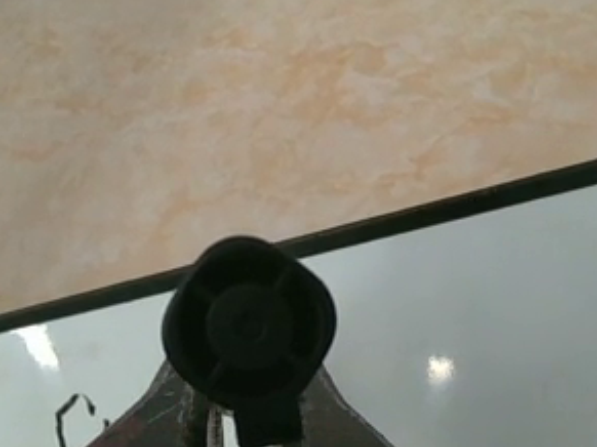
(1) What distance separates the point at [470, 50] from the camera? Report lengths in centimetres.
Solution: About 51.4 cm from the camera.
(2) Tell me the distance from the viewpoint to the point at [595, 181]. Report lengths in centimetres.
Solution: Roughly 18.8 cm.
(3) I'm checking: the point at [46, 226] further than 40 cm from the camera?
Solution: Yes
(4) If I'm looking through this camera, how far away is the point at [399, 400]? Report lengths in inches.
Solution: The camera is 8.2 in from the point at [399, 400].
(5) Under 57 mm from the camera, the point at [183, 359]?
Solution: No
